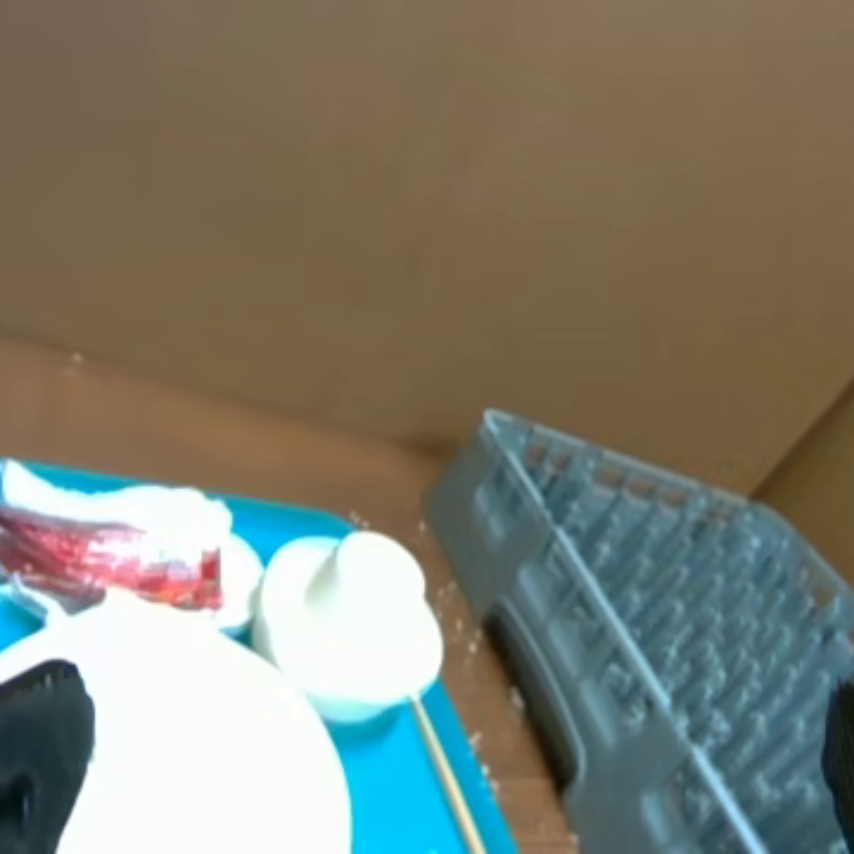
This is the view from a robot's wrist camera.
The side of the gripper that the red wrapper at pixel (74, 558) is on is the left.
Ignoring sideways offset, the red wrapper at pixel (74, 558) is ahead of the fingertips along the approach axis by 25.7 cm.
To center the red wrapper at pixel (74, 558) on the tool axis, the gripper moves 20.0 cm left and 16.4 cm down.
